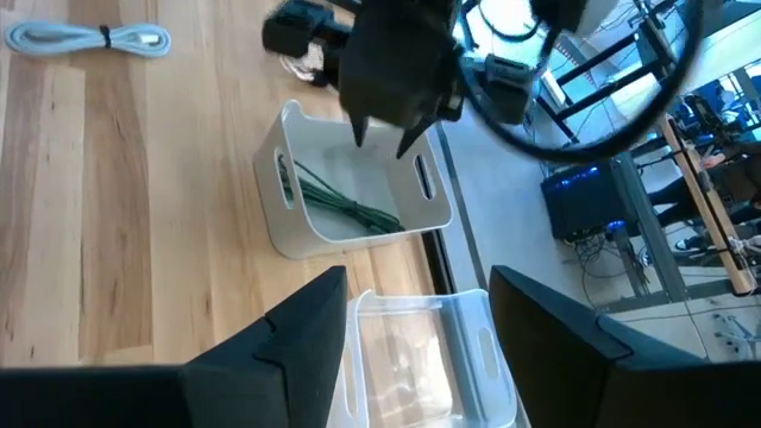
Question: How far left or right of the fingertips is the white bin @ (378, 180)? A rough figure will do. Spell it out.
Answer: left two centimetres

Question: What distance separates the white bin @ (378, 180) from the camera? A rough figure will do. Spell it out.
Answer: fifty centimetres

